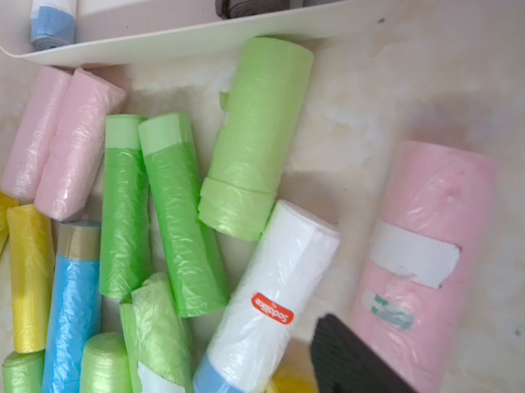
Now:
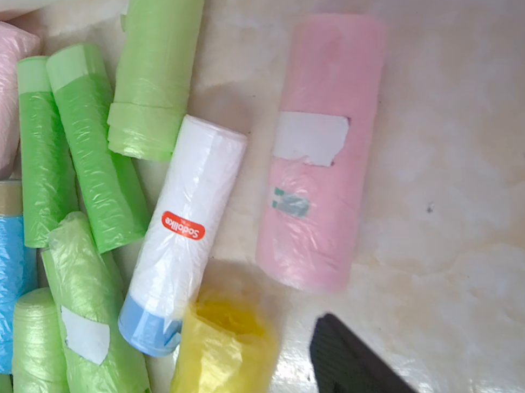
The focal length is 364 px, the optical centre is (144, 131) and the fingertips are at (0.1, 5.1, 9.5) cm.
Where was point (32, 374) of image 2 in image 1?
out of view
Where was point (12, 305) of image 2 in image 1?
[81, 348]
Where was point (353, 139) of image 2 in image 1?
[461, 267]
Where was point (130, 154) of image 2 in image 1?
[223, 231]
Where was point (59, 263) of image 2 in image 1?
[142, 320]
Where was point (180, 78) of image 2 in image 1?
[277, 165]
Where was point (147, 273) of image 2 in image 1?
[231, 346]
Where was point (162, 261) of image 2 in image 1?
[249, 339]
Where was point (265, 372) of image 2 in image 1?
out of view
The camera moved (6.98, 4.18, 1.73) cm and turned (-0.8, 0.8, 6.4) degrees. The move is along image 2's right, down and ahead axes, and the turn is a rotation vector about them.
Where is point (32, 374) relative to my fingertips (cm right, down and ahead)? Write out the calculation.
In image 1: out of view, so can't triangulate
Depth by eye ≈ 27.6 cm
Right of the camera ≈ -8.6 cm
Down from the camera ≈ 17.2 cm
Offset = (right, down, depth) - fingertips = (-8.6, 17.2, 27.6) - (0.1, 5.1, 9.5) = (-8.7, 12.1, 18.1) cm
Would the fingertips close on that exact spot? no
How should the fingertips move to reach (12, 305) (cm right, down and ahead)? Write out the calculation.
In image 1: (81, 348)
Lens distortion: small
With the camera's turn undone = (81, 348) rotated by (0.8, -0.8, -6.4) degrees = (100, 348)
Shift in x = 100 - 12 = 88 px
Pixels from centre = 100 - 144 = -44 px
Depth = (focal length * move right - pixels from centre * move ahead) / shift = (364 * 6.98 - (-44) * 1.73) / 88 = (2540.72 - (-76.12)) / 88 = 2616.84 / 88 = 29.7 cm
Right of the camera ≈ -10.8 cm
Down from the camera ≈ 13.3 cm
Offset = (right, down, depth) - fingertips = (-10.8, 13.3, 29.7) - (0.1, 5.1, 9.5) = (-10.9, 8.2, 20.2) cm
Would the fingertips close on that exact spot? no
